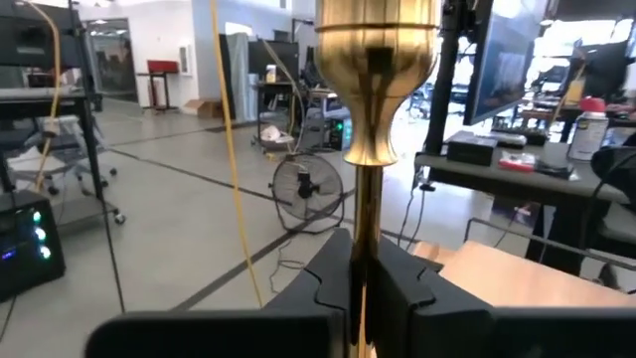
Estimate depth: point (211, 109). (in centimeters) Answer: It's 558.9 cm away.
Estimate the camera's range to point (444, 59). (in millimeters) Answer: Close to 809 mm.
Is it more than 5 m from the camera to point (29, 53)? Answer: No
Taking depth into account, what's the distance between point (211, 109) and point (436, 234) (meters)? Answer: Around 4.491 m, point to point.
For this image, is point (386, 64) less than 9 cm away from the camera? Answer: Yes
